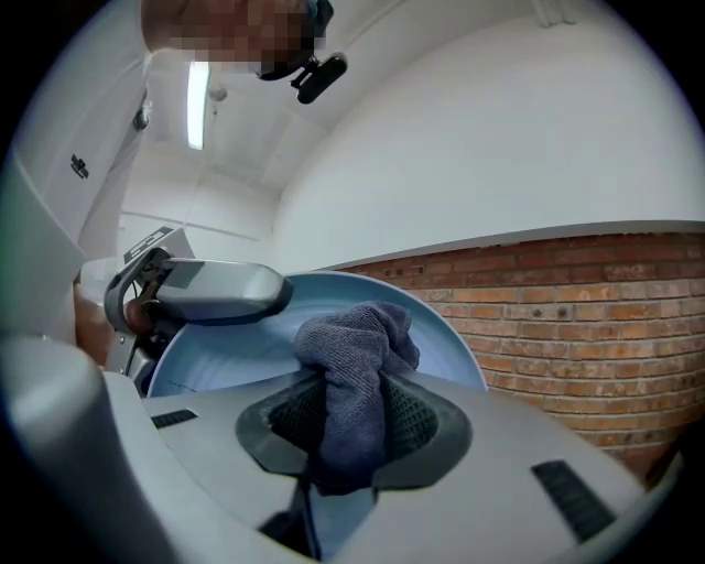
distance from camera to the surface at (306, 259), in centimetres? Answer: ~154.1 centimetres
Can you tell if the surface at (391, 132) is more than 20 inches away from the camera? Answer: yes
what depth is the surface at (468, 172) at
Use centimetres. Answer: ~49.5 centimetres
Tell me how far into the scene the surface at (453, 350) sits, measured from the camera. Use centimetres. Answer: ~13.2 centimetres
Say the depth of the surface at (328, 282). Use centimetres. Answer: ~13.0 centimetres
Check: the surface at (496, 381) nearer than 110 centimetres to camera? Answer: yes
